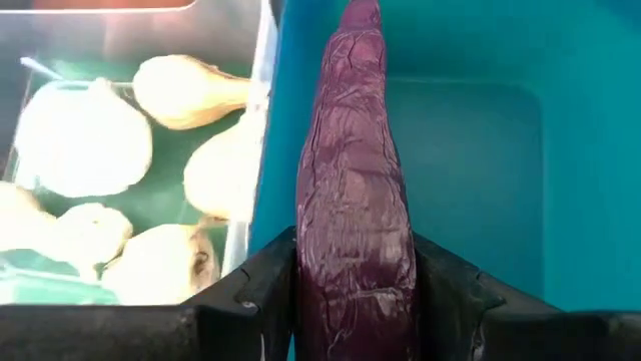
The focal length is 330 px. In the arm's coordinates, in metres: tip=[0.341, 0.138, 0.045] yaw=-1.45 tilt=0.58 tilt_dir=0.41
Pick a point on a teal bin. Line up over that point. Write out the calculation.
Teal bin: pixel (515, 71)
Where the gripper would land: (353, 240)
Error right in the image: about 0.076 m
Error up in the image: about 0.082 m
Image right, in the arm's axes = (cos(yaw), sin(yaw)) = (cos(-1.45), sin(-1.45)) = (0.121, -0.993)
Image up, in the arm's axes = (-sin(yaw), cos(yaw)) = (0.993, 0.121)
Move = error right * image right + error up * image up = 0.076 * (0.121, -0.993) + 0.082 * (0.993, 0.121) = (0.091, -0.066) m
Goal = tip + move = (0.341, 0.138) + (0.091, -0.066) = (0.432, 0.072) m
Length of the move = sqrt(0.091^2 + (-0.066)^2) = 0.112 m
Lined up already (within 0.02 m)? 0.112 >= 0.02, so no
